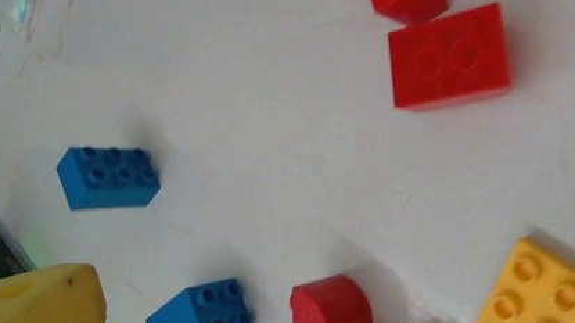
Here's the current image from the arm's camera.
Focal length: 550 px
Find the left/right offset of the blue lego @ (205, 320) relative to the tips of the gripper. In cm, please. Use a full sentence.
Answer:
The lateral offset of the blue lego @ (205, 320) from the gripper fingertips is 7.9 centimetres to the left.
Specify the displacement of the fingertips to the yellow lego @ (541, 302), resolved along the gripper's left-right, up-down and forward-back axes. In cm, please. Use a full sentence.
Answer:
In the tool frame, the yellow lego @ (541, 302) is offset from the fingertips by 6.0 centimetres to the right, 7.7 centimetres down and 6.9 centimetres forward.
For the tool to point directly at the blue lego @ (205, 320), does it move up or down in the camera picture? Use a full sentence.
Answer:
As shown by the wrist cam, the gripper reaches the blue lego @ (205, 320) in aim by moving down.
